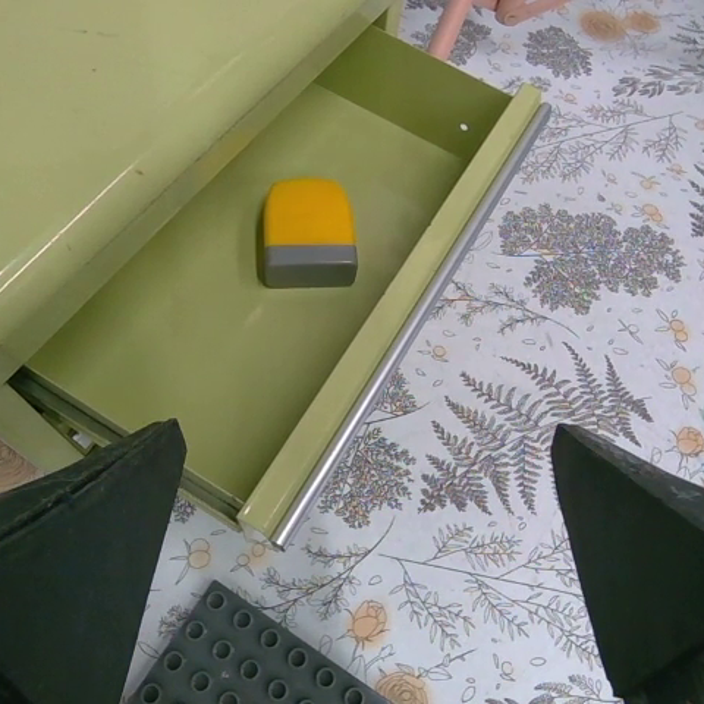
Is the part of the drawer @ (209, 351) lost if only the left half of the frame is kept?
no
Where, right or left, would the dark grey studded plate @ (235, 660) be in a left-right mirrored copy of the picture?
right
